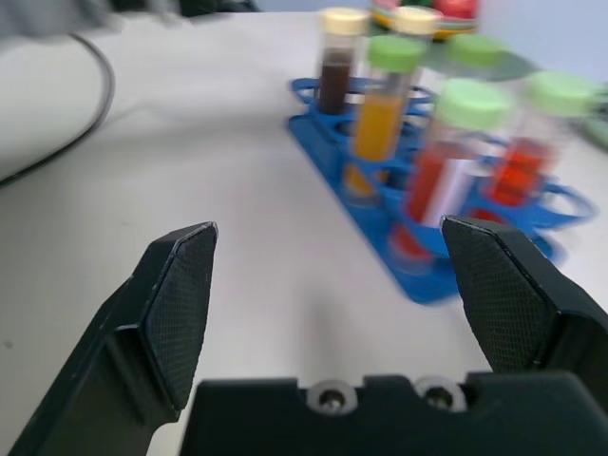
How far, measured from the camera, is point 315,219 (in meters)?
0.278

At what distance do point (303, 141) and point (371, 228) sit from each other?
126mm

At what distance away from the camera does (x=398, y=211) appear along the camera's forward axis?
0.227 metres

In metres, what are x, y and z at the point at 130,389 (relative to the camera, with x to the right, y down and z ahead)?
(-0.028, 0.027, 0.062)

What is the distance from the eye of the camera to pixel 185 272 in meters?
0.079

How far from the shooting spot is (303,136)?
1.150ft

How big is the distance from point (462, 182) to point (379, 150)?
0.075 m

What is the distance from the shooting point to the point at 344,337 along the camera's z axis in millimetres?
202

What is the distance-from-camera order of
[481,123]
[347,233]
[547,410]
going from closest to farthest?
[547,410], [481,123], [347,233]

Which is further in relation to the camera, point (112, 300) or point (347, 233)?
point (347, 233)

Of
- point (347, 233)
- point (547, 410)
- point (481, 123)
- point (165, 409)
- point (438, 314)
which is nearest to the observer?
point (547, 410)

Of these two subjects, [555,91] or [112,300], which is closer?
[112,300]

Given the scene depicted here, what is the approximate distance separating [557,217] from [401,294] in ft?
0.387

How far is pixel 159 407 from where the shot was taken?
0.068m

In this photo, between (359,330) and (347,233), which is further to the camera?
(347,233)

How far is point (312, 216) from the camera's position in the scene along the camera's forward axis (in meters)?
0.280

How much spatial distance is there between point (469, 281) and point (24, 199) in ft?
0.981

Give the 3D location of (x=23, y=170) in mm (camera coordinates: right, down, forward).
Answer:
(-218, -45, 289)

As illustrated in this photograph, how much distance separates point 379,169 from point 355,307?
0.322ft

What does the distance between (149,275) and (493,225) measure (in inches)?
2.91

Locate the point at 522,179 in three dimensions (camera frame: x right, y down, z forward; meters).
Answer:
(0.135, -0.030, 0.225)

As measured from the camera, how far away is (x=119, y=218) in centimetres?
25.7

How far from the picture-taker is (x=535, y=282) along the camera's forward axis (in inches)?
2.58
